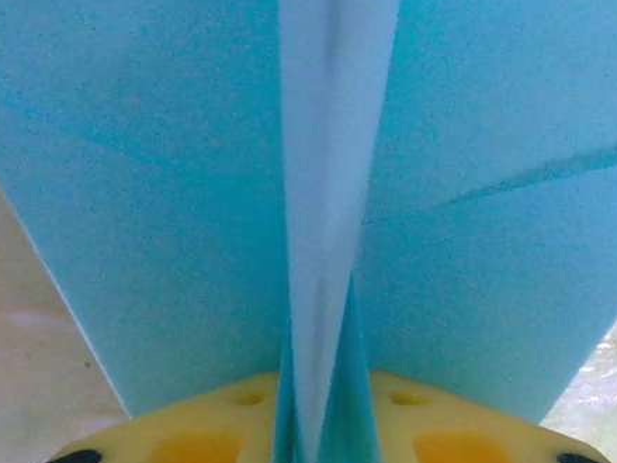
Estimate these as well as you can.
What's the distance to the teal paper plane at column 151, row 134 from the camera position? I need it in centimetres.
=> around 8.5 centimetres
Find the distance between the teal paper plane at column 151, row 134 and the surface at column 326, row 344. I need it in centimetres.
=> around 4.2 centimetres
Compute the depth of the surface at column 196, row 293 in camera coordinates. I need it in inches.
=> around 3.5 inches
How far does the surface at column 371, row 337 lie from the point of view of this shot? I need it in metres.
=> around 0.090 metres
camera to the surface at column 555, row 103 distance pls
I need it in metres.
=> around 0.085 metres
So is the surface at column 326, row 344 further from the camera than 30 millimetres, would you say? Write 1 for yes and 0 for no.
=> 1
